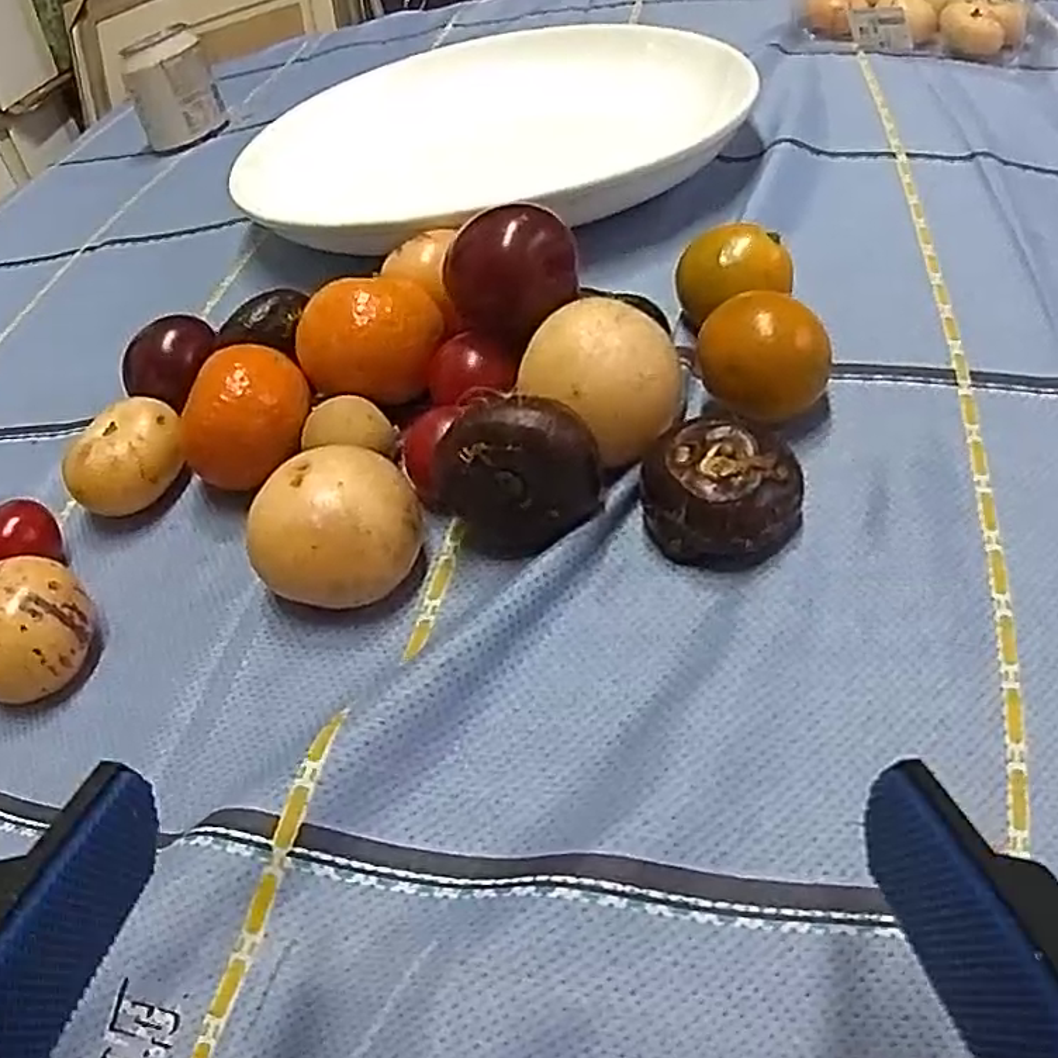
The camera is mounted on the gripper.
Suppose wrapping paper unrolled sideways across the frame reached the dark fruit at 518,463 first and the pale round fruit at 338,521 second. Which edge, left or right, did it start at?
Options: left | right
right

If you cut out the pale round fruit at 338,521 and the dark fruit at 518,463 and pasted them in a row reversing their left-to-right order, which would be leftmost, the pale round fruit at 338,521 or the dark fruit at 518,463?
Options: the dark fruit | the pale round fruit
the dark fruit

